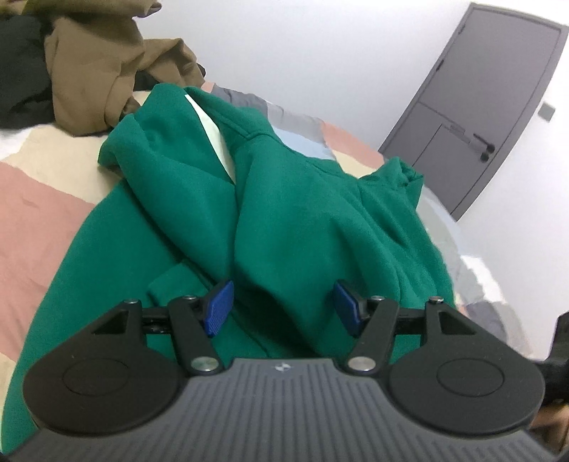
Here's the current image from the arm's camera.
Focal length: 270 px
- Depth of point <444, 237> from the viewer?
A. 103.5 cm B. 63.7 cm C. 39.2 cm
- B
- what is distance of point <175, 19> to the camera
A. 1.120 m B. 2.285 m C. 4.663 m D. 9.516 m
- A
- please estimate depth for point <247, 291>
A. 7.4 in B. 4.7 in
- A
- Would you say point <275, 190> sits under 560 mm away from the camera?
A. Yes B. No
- A
